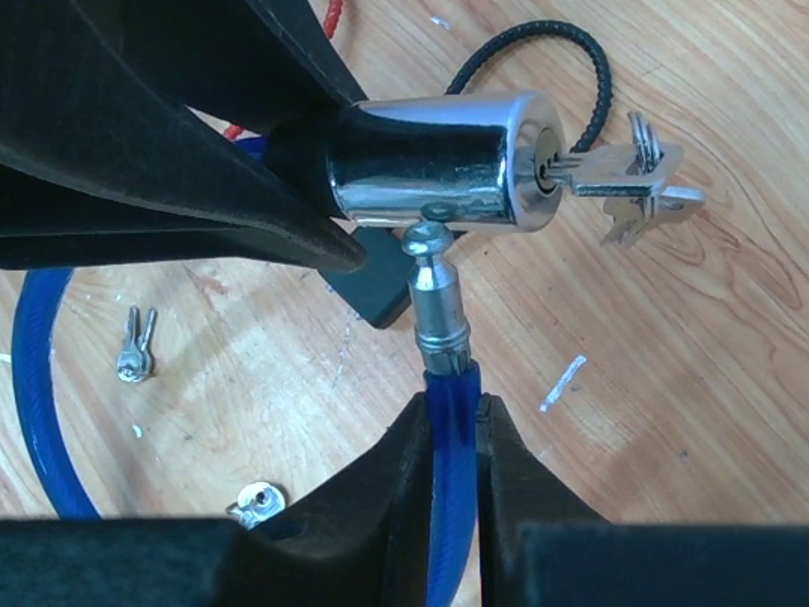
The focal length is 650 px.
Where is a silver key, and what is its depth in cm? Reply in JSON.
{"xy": [134, 364], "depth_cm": 28.2}
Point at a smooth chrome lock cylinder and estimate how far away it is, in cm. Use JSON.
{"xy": [436, 158], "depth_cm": 11.5}
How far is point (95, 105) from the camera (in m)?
0.078
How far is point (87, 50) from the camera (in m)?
0.075
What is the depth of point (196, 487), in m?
0.275
